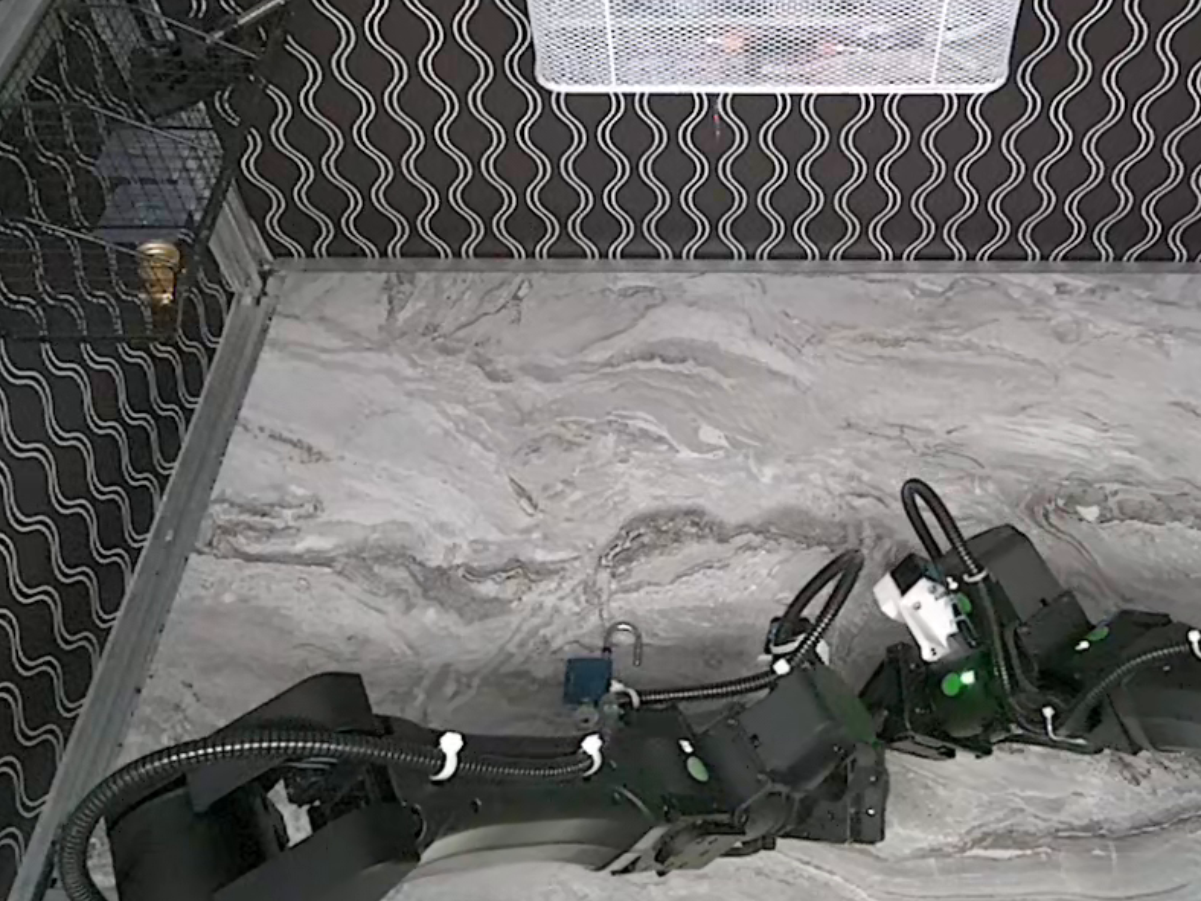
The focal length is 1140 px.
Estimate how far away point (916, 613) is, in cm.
85.0
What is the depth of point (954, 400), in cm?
111.7
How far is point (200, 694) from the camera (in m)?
0.927
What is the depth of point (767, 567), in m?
0.995
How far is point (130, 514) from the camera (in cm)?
103.3
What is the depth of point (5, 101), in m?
0.790
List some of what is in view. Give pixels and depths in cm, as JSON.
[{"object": "brass padlock in basket", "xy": [159, 258], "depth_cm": 82.6}]
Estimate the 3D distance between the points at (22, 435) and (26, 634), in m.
0.154
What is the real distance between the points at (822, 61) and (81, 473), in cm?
70.8
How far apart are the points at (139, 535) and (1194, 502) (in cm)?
97.8
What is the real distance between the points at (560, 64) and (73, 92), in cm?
41.6
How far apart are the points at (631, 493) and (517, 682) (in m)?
0.203
